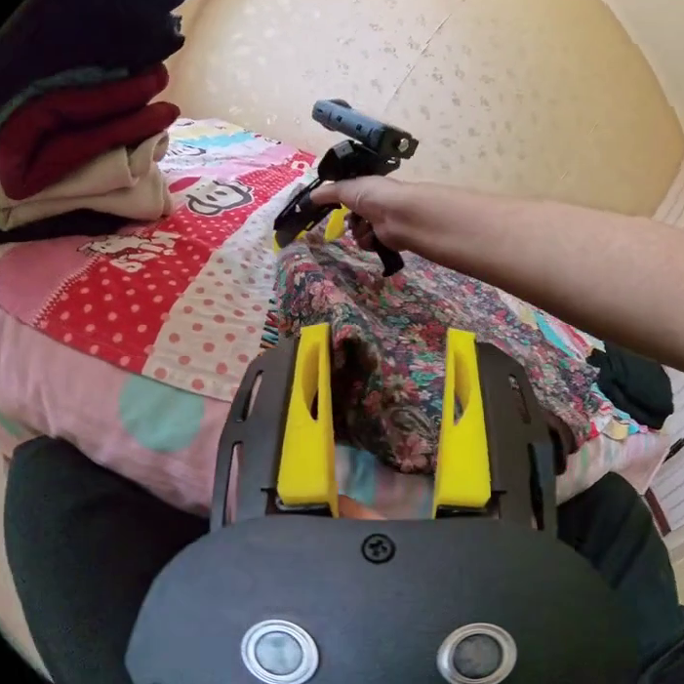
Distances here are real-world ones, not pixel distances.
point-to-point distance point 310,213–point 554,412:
40.9 centimeters
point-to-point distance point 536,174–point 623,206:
87.6 centimeters
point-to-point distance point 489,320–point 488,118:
140.2 centimeters
